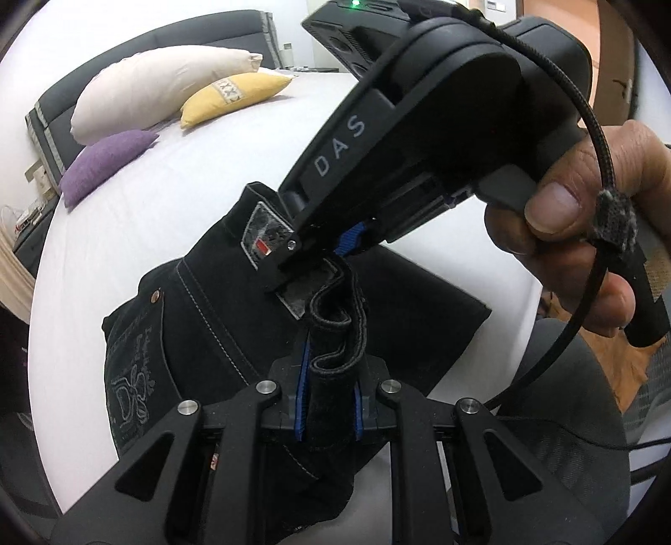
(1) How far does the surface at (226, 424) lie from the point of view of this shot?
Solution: 6 centimetres
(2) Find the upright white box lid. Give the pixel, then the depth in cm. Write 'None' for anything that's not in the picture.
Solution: None
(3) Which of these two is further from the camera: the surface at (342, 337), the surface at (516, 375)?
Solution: The surface at (516, 375)
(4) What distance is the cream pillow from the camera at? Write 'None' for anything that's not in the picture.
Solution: 77 centimetres
